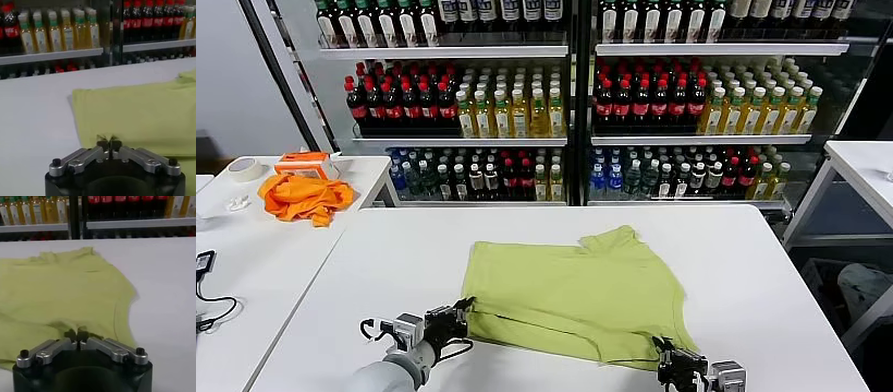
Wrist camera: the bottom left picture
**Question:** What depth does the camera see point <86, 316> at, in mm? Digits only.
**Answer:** 276

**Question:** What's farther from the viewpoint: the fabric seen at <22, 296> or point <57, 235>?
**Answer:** point <57, 235>

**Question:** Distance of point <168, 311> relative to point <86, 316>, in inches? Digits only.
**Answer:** 5

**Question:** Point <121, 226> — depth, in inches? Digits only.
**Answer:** 40

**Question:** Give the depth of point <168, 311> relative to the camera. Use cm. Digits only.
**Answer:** 30

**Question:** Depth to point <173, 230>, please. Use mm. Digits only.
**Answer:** 1214

